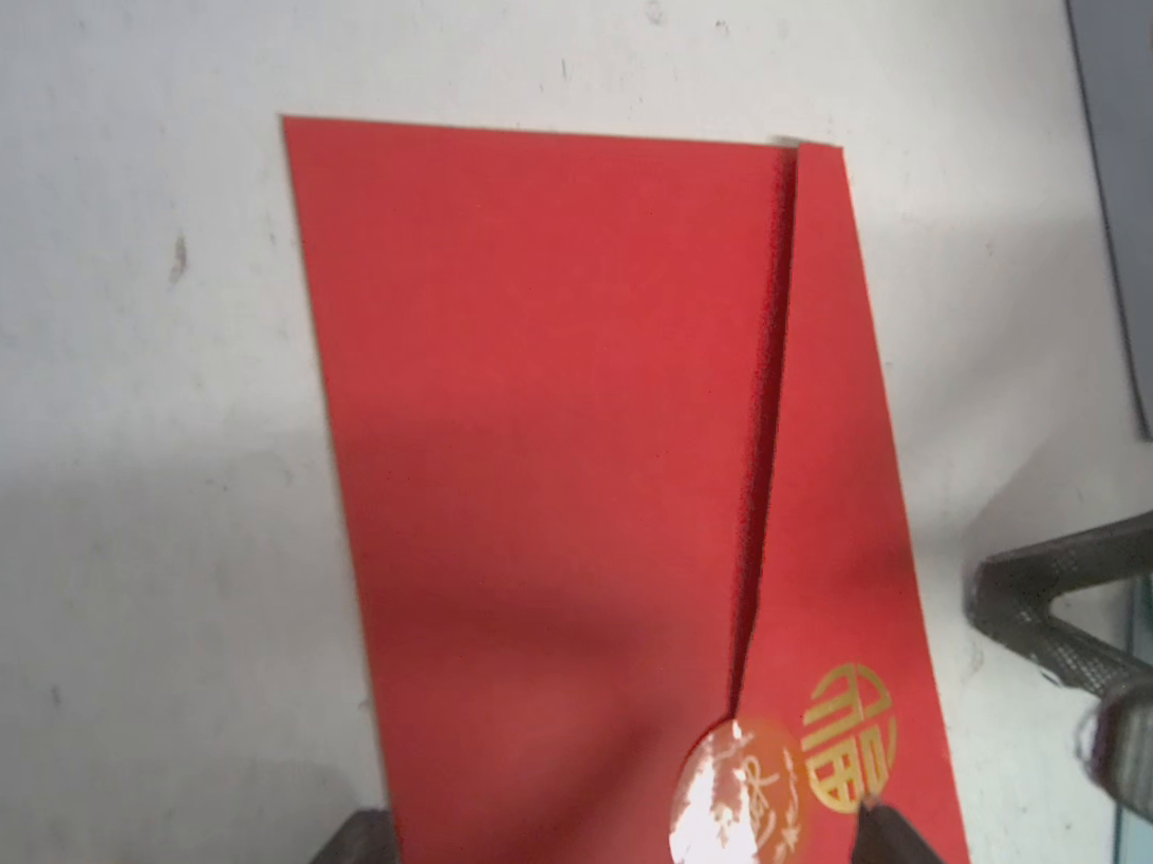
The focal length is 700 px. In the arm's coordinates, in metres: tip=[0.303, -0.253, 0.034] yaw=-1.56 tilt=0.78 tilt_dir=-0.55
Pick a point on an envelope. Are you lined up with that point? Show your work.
Envelope: at (608, 396)
Going straight down, the gripper lands at: (532, 784)
Error right in the picture ~ 0.014 m
Error up in the picture ~ 0.059 m
Picture right, in the arm's axes = (cos(yaw), sin(yaw)) = (cos(-1.56), sin(-1.56)) = (0.011, -1.000)
Picture up, in the arm's axes = (-sin(yaw), cos(yaw)) = (1.000, 0.011)
Move = error right * picture right + error up * picture up = 0.014 * (0.011, -1.000) + 0.059 * (1.000, 0.011) = (0.059, -0.013) m
Target = tip + move = (0.303, -0.253) + (0.059, -0.013) = (0.362, -0.266) m
Distance to move = sqrt(0.059**2 + (-0.013)**2) = 0.060 m
Lined up (within 0.02 m)? 0.060 >= 0.02, so no
